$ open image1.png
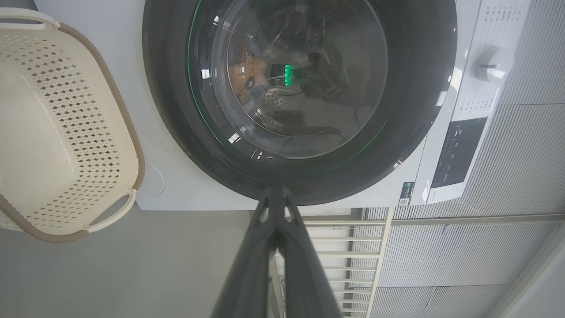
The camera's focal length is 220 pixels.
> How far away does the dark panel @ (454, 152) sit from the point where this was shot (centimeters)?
Looks like 39.1 centimeters.
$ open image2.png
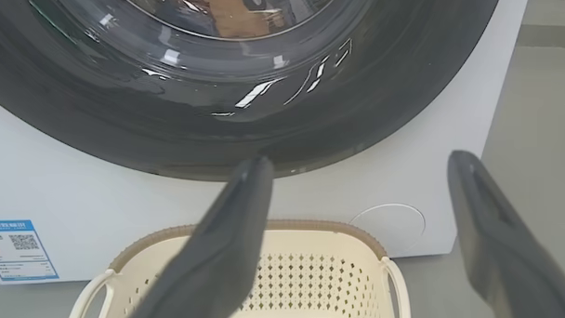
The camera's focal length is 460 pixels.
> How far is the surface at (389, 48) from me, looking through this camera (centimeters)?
Its depth is about 36.8 centimeters.
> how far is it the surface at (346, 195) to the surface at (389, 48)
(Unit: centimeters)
Just about 20.7 centimeters.
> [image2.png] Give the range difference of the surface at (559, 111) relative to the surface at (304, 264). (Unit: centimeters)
Just about 33.0 centimeters.
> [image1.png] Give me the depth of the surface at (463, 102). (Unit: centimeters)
34.4 centimeters.
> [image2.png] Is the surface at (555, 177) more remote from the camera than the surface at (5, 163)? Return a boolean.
true
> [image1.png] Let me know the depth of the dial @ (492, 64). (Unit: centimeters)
Its depth is about 30.6 centimeters.
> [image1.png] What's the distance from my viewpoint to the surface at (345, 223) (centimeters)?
It's about 152.4 centimeters away.
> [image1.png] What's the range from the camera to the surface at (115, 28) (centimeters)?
Close to 32.6 centimeters.
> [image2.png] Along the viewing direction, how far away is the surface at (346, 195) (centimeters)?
Looks like 52.5 centimeters.
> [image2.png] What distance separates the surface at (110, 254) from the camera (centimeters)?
Close to 57.8 centimeters.
